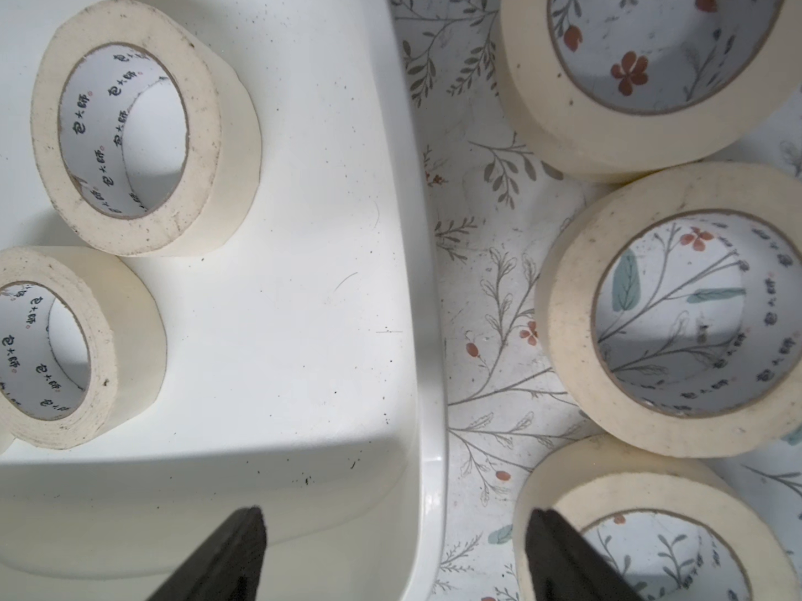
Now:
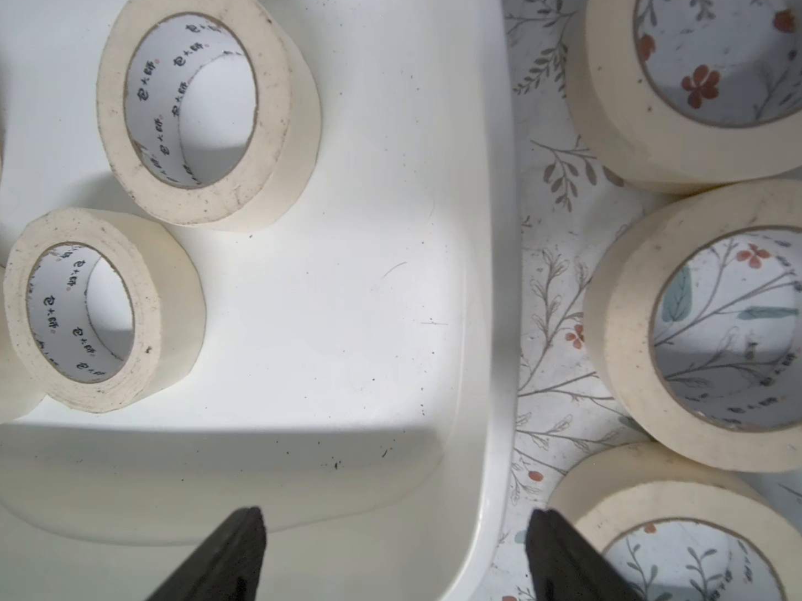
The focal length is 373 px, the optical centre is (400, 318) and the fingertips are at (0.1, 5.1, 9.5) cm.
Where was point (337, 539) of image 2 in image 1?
[306, 555]
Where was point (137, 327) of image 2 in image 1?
[93, 361]
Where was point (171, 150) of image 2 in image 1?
[116, 180]
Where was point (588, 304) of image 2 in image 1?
[537, 300]
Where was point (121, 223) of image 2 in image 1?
[69, 259]
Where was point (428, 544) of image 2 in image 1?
[386, 555]
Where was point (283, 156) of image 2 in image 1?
[218, 179]
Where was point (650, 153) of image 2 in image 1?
[576, 146]
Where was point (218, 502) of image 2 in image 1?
[192, 526]
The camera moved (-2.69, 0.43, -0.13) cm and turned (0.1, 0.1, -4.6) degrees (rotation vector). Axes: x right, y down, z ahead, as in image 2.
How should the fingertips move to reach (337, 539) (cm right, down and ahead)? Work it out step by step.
Match in image 1: (306, 555)
Lens distortion: small
Corrected for the turn = (306, 555) rotated by (-0.1, -0.1, 4.6) degrees = (286, 548)
Parallax in x = 286 - 337 = -51 px
Pixels from centre = 286 - 400 = -114 px
Depth = (focal length * move right - pixels from centre * move ahead) / parallax = (373 * (-2.69) - (-114) * (-0.13)) / (-51) = (-1003.37 - 14.82) / (-51) = -1018.19 / (-51) = 20.0 cm
Right of the camera ≈ -3.3 cm
Down from the camera ≈ 11.1 cm
Offset = (right, down, depth) - fingertips = (-3.3, 11.1, 20.0) - (0.1, 5.1, 9.5) = (-3.4, 6.0, 10.5) cm
Would closing now pinch that exact spot? no
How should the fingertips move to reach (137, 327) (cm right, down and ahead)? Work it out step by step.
Match in image 1: (93, 361)
Lens distortion: small
Corrected for the turn = (93, 361) rotated by (-0.1, -0.1, 4.6) degrees = (89, 337)
Parallax in x = 89 - 137 = -48 px
Pixels from centre = 89 - 400 = -311 px
Depth = (focal length * move right - pixels from centre * move ahead) / parallax = (373 * (-2.69) - (-311) * (-0.13)) / (-48) = (-1003.37 - 40.43) / (-48) = -1043.8 / (-48) = 21.7 cm
Right of the camera = (x - centre x) * depth / focal length = (137 - 400) * 21.7 / 373 = -15.3 cm
Down from the camera = (y - centre y) * depth / focal length = (327 - 318) * 21.7 / 373 = 0.5 cm
Offset = (right, down, depth) - fingertips = (-15.3, 0.5, 21.7) - (0.1, 5.1, 9.5) = (-15.4, -4.6, 12.2) cm
Would closing now pinch that exact spot? no
